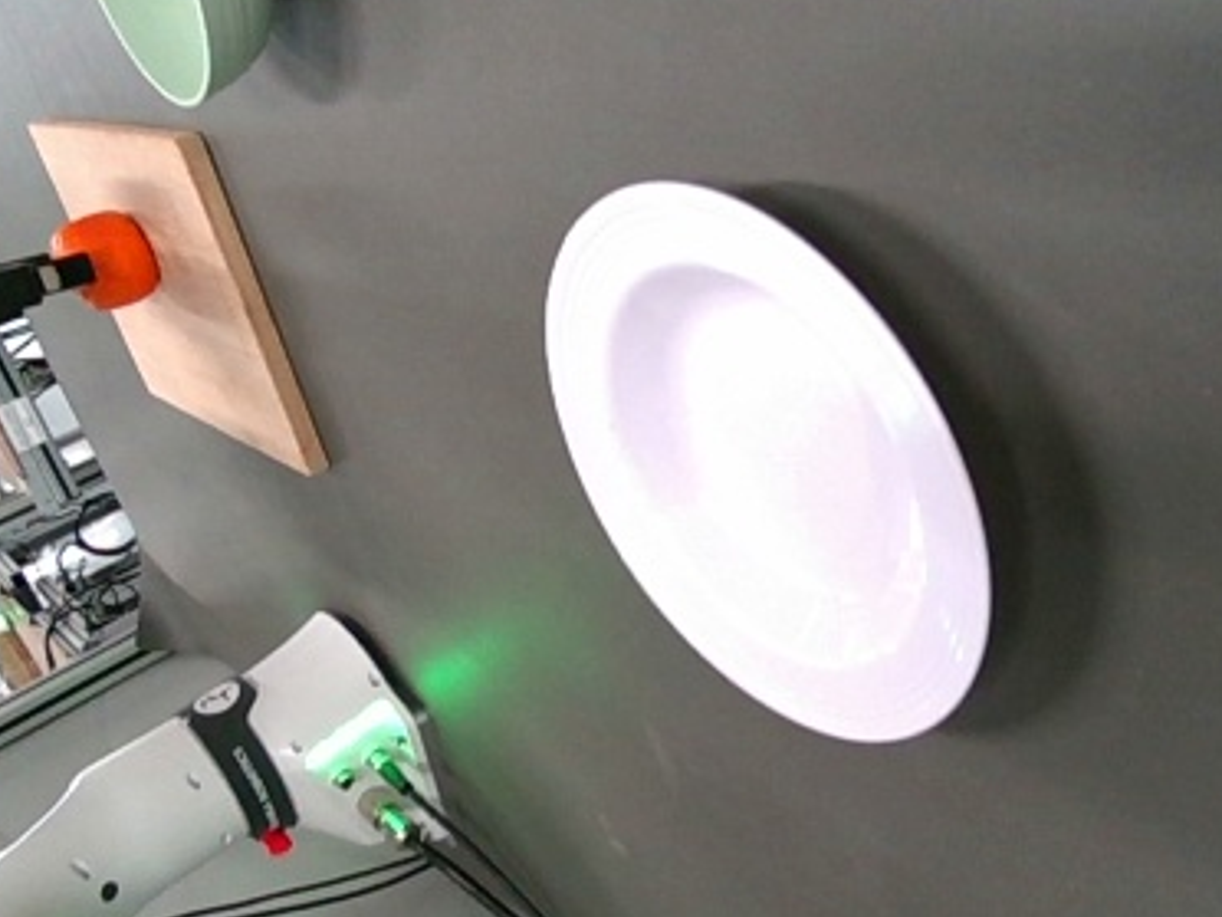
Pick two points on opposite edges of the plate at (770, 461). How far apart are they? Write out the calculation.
True size ≈ 21.3 cm
Edges: (598, 205), (942, 722)
Apparent size = √((942 − 598)² + (722 − 205)²) = 621 px
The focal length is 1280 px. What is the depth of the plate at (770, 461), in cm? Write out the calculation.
Depth = focal length × true size / apparent size = 1280 × 21.3 / 621 = 43.9 cm
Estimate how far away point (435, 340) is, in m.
0.667
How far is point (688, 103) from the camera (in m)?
0.435
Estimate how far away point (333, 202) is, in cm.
67.9
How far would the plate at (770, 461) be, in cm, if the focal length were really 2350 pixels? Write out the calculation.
Depth = focal length × true size / apparent size = 2350 × 21.3 / 621 = 80.6 cm
